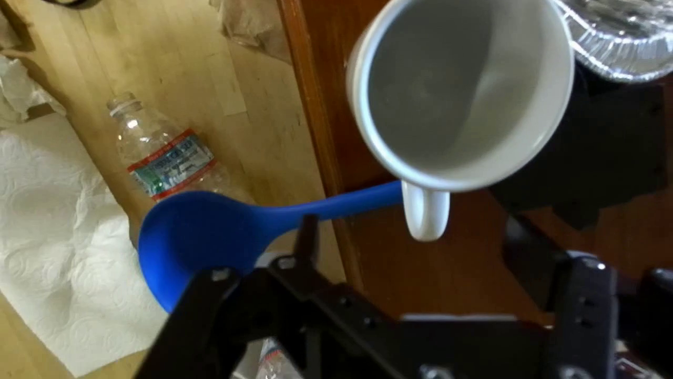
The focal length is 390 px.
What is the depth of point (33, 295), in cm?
42.2
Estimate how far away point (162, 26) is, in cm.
36.1
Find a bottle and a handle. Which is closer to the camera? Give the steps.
Bottle: at (171, 165), depth ≈ 34.9 cm
Handle: at (426, 203), depth ≈ 18.5 cm
Compare the depths: 18.5 < 34.9
Closer: handle
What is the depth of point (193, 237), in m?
0.248
